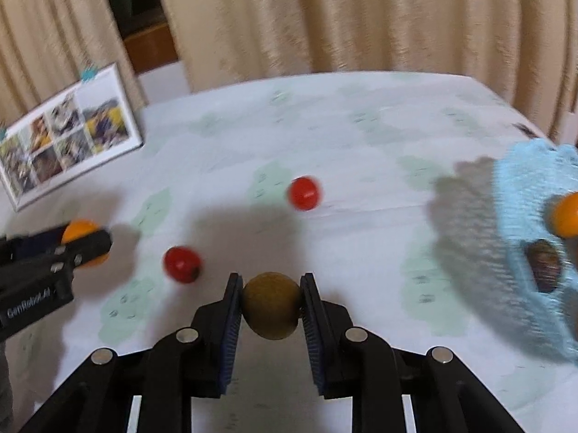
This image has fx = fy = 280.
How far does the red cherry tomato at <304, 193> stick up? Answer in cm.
2.1 centimeters
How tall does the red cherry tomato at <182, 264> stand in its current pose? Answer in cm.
2.4 centimeters
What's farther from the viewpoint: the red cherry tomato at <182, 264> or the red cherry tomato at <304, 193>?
the red cherry tomato at <304, 193>
